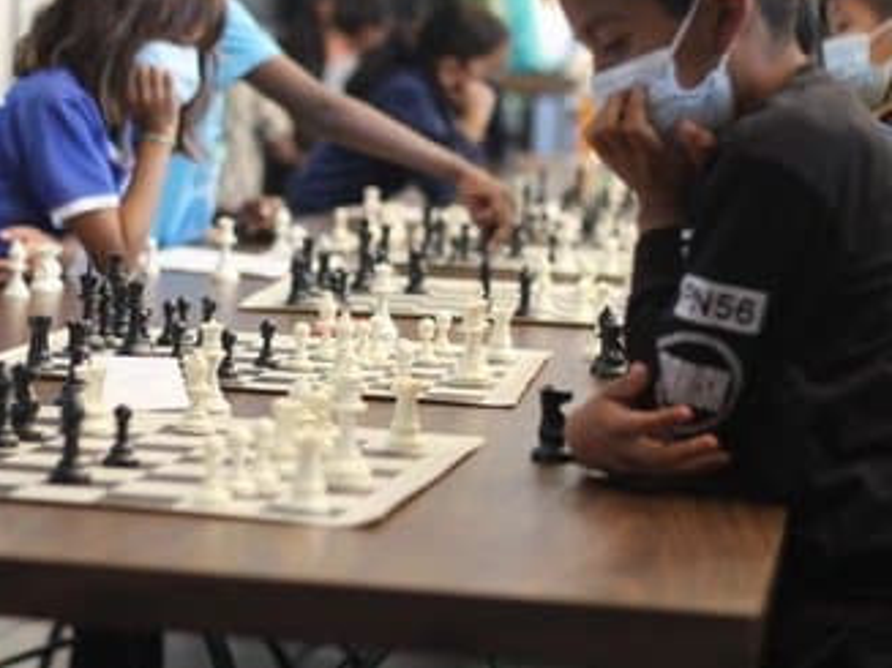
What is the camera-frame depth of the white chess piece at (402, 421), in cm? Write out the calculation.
Opposite edges: (408, 377), (402, 454)
Actual size across the view ≈ 7.1 cm
Size in the image = √((408 − 402)² + (454 − 377)²) = 77 px
Focal length ≈ 2440 px
Depth = focal length × actual size / size in the image = 2440 × 7.1 / 77 = 225.0 cm
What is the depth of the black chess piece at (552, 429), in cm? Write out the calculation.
Opposite edges: (553, 385), (550, 464)
Actual size across the view ≈ 7.4 cm
Size in the image = √((553 − 550)² + (464 − 385)²) = 79 px
Depth = focal length × actual size / size in the image = 2440 × 7.4 / 79 = 228.6 cm
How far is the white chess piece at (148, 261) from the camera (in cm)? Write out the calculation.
Opposite edges: (147, 235), (147, 281)
Actual size across the view ≈ 7.5 cm
Size in the image = 281 − 235 = 46 px
Depth = focal length × actual size / size in the image = 2440 × 7.5 / 46 = 397.8 cm
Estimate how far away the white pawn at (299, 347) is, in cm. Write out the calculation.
Opposite edges: (298, 322), (301, 373)
Actual size across the view ≈ 5.9 cm
Size in the image = √((301 − 298)² + (373 − 322)²) = 51 px
Depth = focal length × actual size / size in the image = 2440 × 5.9 / 51 = 282.3 cm
